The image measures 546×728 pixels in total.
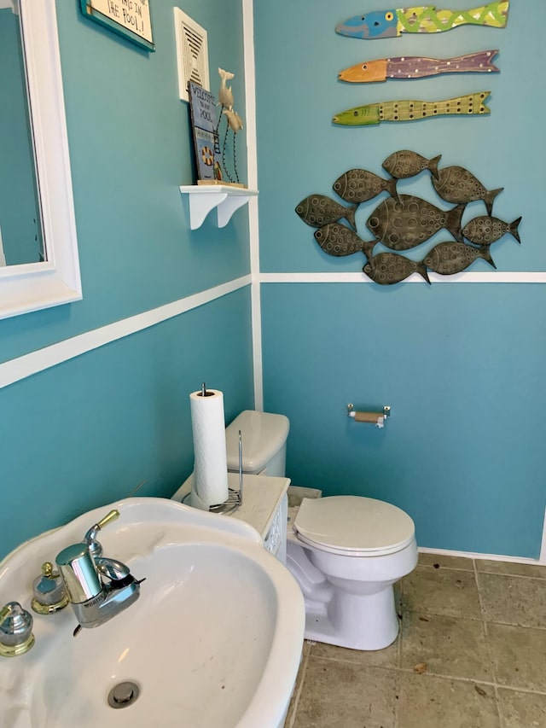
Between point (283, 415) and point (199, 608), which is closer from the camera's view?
point (199, 608)

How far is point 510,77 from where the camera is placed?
1922 millimetres

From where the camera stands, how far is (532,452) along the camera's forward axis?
86.8 inches

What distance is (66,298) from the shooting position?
1000 mm

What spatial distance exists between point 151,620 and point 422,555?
167 cm

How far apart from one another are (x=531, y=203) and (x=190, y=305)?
1.33 metres

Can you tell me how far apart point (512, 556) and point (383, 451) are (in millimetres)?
715

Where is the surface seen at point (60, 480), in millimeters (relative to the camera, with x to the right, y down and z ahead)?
(-410, 226, 1051)

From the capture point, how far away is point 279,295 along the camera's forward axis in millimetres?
2293

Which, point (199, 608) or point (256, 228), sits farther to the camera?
point (256, 228)

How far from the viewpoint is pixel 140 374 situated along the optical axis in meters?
1.32

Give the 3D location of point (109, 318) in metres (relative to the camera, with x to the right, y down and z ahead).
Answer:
(-0.36, -0.10, 1.18)

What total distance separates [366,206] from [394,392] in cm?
76

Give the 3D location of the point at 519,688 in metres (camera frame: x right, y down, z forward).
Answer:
(0.78, 1.02, 1.71)

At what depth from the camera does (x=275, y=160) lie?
2166 mm

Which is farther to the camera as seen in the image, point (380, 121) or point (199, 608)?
point (380, 121)

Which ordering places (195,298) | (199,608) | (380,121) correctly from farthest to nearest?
1. (380,121)
2. (195,298)
3. (199,608)

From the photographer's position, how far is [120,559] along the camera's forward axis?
1.03 m

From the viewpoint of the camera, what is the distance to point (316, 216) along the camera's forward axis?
2.17 m

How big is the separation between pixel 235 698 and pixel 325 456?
1605 mm

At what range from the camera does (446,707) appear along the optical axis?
5.43 ft

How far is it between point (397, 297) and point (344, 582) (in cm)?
109

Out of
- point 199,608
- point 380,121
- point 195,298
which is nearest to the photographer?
point 199,608
